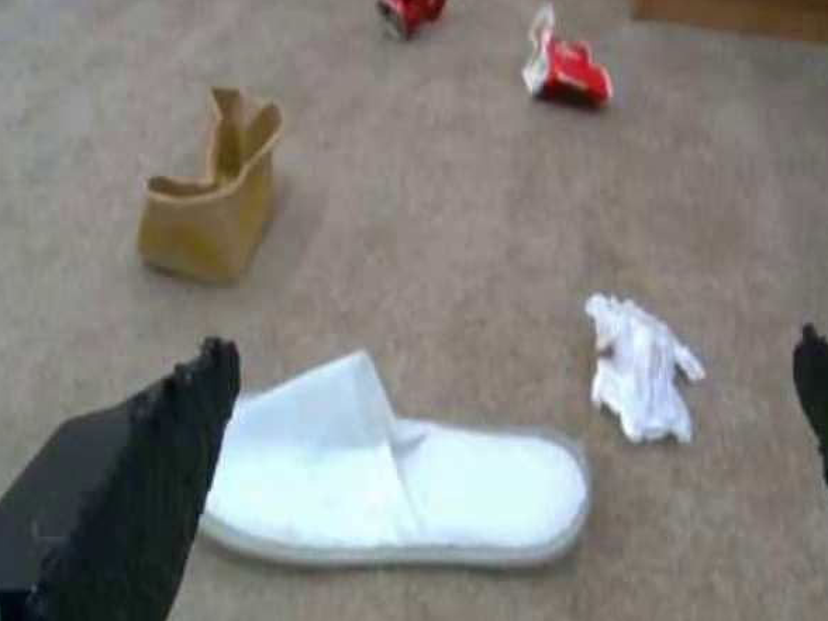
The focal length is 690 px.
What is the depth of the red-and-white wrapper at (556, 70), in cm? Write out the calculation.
Physical span: about 8.9 cm
Opposite edges: (530, 94), (585, 46)
Apparent span = sqrt((585 - 530)^2 + (94 - 46)^2) = 73 px
Depth = focal length * physical span / apparent span = 690 * 8.9 / 73 = 84.1 cm
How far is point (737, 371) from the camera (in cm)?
57.2
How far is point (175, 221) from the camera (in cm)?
55.1
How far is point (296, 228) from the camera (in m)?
0.665
